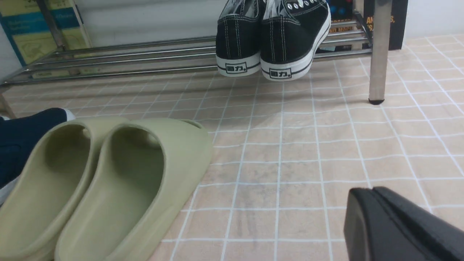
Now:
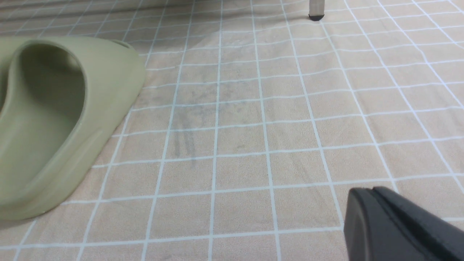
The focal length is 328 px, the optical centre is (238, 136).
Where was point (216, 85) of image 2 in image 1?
[277, 164]
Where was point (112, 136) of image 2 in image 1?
[181, 211]
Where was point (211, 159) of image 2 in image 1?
[272, 242]
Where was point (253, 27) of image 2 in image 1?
[313, 109]
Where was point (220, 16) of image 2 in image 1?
[282, 97]
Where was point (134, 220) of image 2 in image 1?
out of view
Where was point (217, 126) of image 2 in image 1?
[278, 207]
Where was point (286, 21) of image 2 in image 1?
[346, 105]
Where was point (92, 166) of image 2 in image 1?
[162, 240]
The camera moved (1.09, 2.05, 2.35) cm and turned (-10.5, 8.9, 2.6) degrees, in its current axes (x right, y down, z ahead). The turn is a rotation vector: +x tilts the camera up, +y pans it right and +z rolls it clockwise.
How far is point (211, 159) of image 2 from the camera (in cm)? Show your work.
Match in image 1: (272, 242)
Lens distortion: small
With the camera's turn undone = (272, 242) rotated by (10.5, -8.9, -2.6) degrees = (224, 178)
Disparity in y = 178 - 159 = 19 px
Pixels from centre = 178 - 136 = 42 px
Depth = (focal length · move down - pixels from centre · move ahead) / disparity = (328 · 2.05 - 42 · 2.35) / 19 = (672.4 - 98.7) / 19 = 573.7 / 19 = 30.2 cm
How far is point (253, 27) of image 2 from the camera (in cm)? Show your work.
Match in image 1: (313, 109)
Lens distortion: small
With the camera's turn undone = (313, 109) rotated by (10.5, -8.9, -2.6) degrees = (260, 46)
Disparity in y = 46 - 27 = 19 px
Pixels from centre = 46 - 136 = -90 px
Depth = (focal length · move down - pixels from centre · move ahead) / disparity = (328 · 2.05 - (-90) · 2.35) / 19 = (672.4 - (-211.5)) / 19 = 883.9 / 19 = 46.5 cm
